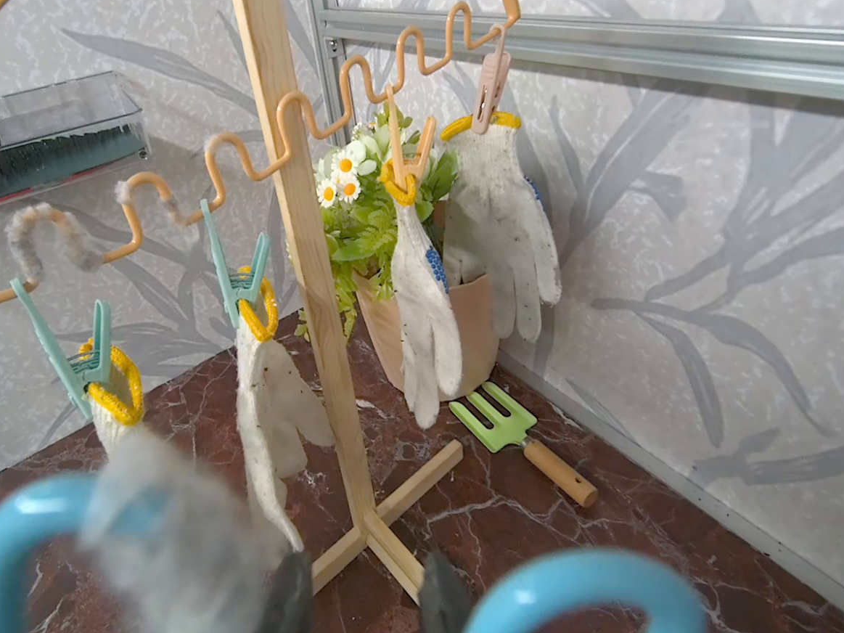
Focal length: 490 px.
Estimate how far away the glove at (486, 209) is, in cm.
46.7
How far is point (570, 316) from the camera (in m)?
0.580
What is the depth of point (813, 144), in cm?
33.2
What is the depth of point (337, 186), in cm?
40.4
